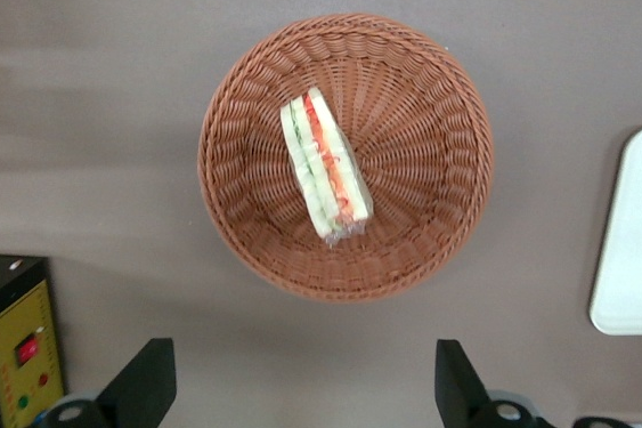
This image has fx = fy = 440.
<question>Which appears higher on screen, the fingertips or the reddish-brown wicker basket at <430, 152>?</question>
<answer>The reddish-brown wicker basket at <430, 152></answer>
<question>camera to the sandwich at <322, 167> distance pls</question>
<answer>Around 397mm</answer>
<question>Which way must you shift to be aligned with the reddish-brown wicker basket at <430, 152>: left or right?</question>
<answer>Right</answer>
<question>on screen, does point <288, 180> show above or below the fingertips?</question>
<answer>Above</answer>
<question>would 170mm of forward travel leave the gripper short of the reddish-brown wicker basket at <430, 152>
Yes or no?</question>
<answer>Yes</answer>
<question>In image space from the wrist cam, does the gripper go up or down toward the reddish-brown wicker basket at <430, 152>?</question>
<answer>Up</answer>
